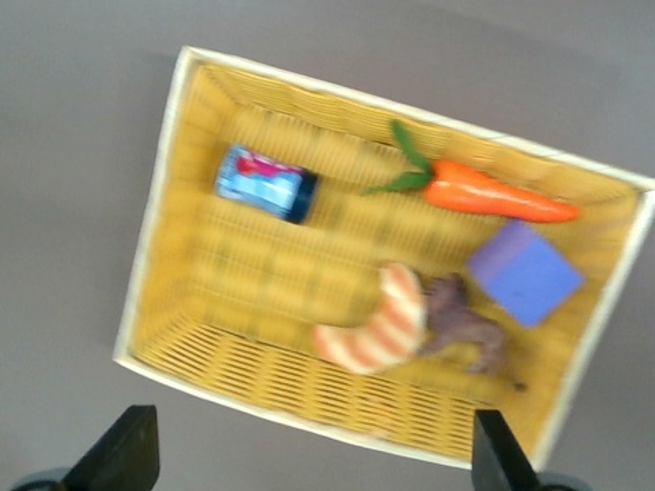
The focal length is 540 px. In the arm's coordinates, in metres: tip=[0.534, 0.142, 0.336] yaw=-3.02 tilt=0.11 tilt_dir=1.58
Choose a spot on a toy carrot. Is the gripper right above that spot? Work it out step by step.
Toy carrot: pixel (453, 186)
Going straight down, the gripper lands at: (345, 210)
Offset right in the image ≈ 0.092 m
Offset up in the image ≈ 0.027 m
Image right, in the arm's axes = (cos(yaw), sin(yaw)) = (cos(-3.02), sin(-3.02)) = (-0.993, -0.121)
Image up, in the arm's axes = (-sin(yaw), cos(yaw)) = (0.121, -0.993)
Move = offset right × image right + offset up × image up = 0.092 × (-0.993, -0.121) + 0.027 × (0.121, -0.993) = (-0.088, -0.038) m
New position = tip + move = (0.534, 0.142) + (-0.088, -0.038) = (0.446, 0.104) m
Distance to move = √((-0.088)² + (-0.038)²) = 0.096 m
Lined up (within 0.02 m)? 0.096 ≥ 0.02, so no
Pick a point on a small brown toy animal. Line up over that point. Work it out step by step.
Small brown toy animal: pixel (453, 321)
Going straight down, the gripper lands at: (345, 210)
Offset right in the image ≈ 0.097 m
Offset up in the image ≈ -0.096 m
Image right, in the arm's axes = (cos(yaw), sin(yaw)) = (cos(-3.02), sin(-3.02)) = (-0.993, -0.121)
Image up, in the arm's axes = (-sin(yaw), cos(yaw)) = (0.121, -0.993)
Move = offset right × image right + offset up × image up = 0.097 × (-0.993, -0.121) + (-0.096) × (0.121, -0.993) = (-0.108, 0.084) m
New position = tip + move = (0.534, 0.142) + (-0.108, 0.084) = (0.426, 0.226) m
Distance to move = √((-0.108)² + 0.084²) = 0.137 m
Already lined up (within 0.02 m)? 0.137 ≥ 0.02, so no
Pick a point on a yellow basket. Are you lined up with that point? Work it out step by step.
Yellow basket: pixel (231, 286)
Going straight down, the gripper lands at: (345, 210)
Offset right in the image ≈ -0.109 m
Offset up in the image ≈ -0.072 m
Image right, in the arm's axes = (cos(yaw), sin(yaw)) = (cos(-3.02), sin(-3.02)) = (-0.993, -0.121)
Image up, in the arm's axes = (-sin(yaw), cos(yaw)) = (0.121, -0.993)
Move = offset right × image right + offset up × image up = -0.109 × (-0.993, -0.121) + (-0.072) × (0.121, -0.993) = (0.100, 0.085) m
New position = tip + move = (0.534, 0.142) + (0.100, 0.085) = (0.634, 0.227) m
Distance to move = √(0.100² + 0.085²) = 0.131 m
Lined up (within 0.02 m)? 0.131 ≥ 0.02, so no
